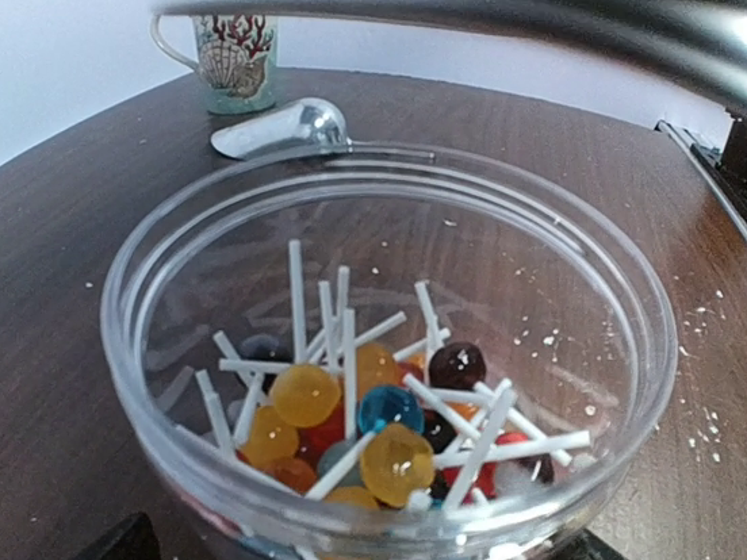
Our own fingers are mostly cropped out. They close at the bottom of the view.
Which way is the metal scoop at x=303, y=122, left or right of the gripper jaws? Left
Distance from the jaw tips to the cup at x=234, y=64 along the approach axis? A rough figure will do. 39 centimeters
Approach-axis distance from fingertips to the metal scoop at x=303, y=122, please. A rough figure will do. 28 centimeters
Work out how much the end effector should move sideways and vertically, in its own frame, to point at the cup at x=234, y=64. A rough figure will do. Left by 11 centimeters; up by 14 centimeters
